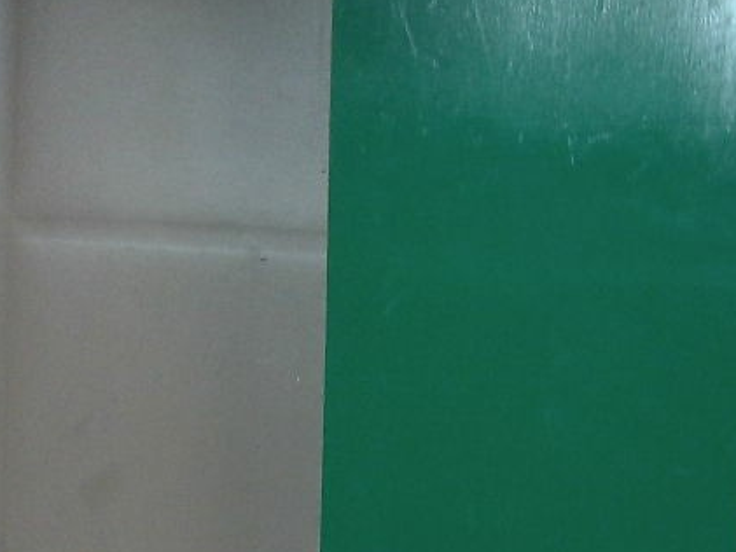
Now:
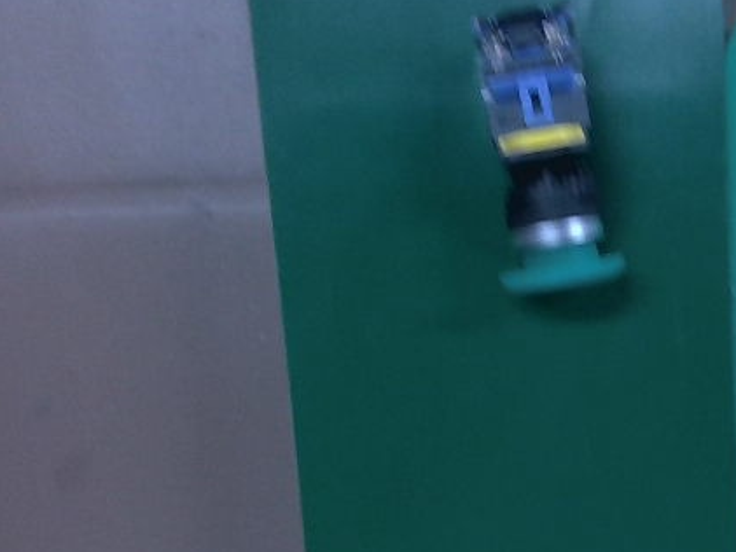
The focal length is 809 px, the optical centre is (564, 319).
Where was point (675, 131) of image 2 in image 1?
[714, 232]
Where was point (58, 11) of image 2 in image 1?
[150, 60]
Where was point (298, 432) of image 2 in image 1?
[329, 479]
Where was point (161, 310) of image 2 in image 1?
[209, 345]
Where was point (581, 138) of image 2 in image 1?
moved
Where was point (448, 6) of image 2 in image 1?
[515, 98]
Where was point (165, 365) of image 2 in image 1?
[205, 398]
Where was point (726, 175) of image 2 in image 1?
out of view
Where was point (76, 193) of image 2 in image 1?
[143, 228]
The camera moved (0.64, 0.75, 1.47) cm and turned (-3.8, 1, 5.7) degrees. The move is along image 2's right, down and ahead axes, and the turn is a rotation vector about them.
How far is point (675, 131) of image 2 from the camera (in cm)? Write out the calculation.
Match in image 1: (714, 232)
Lens distortion: small
With the camera's turn undone = (714, 232) rotated by (3.8, -1, -5.7) degrees = (689, 164)
Disparity in y = 164 - 131 = 33 px
Pixels from centre = 164 - 319 = -155 px
Depth = (focal length * move down - pixels from centre * move ahead) / disparity = (809 * 0.75 - (-155) * 1.47) / 33 = (606.75 - (-227.85)) / 33 = 834.6 / 33 = 25.3 cm
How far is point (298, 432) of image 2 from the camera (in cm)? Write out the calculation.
Match in image 1: (329, 479)
Lens distortion: small
With the camera's turn undone = (329, 479) rotated by (3.8, -1, -5.7) degrees = (331, 448)
Disparity in x = 331 - 298 = 33 px
Pixels from centre = 331 - 564 = -233 px
Depth = (focal length * move right - pixels from centre * move ahead) / disparity = (809 * 0.64 - (-233) * 1.47) / 33 = (517.76 - (-342.51)) / 33 = 860.27 / 33 = 26.1 cm
